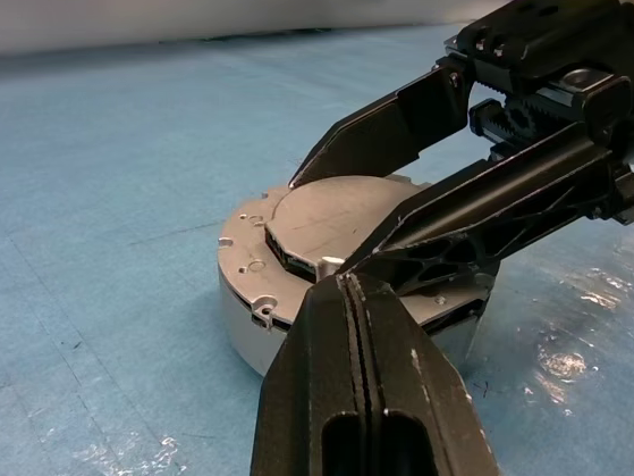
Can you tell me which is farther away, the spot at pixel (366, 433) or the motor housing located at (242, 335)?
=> The motor housing located at (242, 335).
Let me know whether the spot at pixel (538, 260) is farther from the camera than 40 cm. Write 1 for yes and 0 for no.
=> 0
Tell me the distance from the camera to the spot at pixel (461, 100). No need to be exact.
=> 16 cm.
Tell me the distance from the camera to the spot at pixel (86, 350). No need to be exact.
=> 15 cm.
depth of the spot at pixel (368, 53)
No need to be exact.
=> 55 cm.
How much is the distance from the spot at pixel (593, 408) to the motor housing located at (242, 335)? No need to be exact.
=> 13 cm.
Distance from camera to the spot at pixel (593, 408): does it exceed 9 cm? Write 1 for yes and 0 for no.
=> 1
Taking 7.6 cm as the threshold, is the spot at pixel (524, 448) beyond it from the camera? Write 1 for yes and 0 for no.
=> 1
